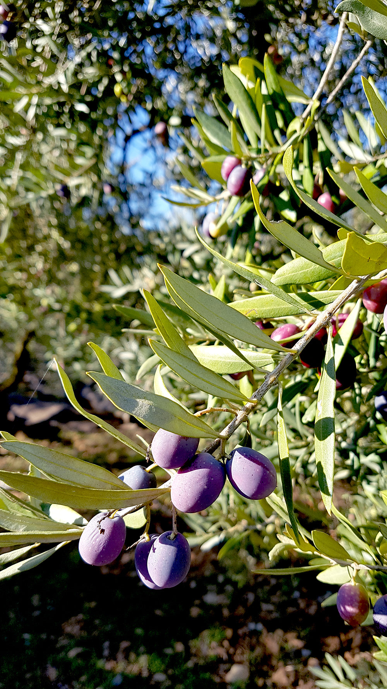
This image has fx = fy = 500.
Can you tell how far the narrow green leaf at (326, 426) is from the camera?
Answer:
18.0 centimetres
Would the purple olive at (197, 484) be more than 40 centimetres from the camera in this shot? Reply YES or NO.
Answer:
NO
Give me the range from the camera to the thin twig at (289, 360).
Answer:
18.4 centimetres
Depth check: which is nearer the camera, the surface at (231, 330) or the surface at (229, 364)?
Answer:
the surface at (231, 330)
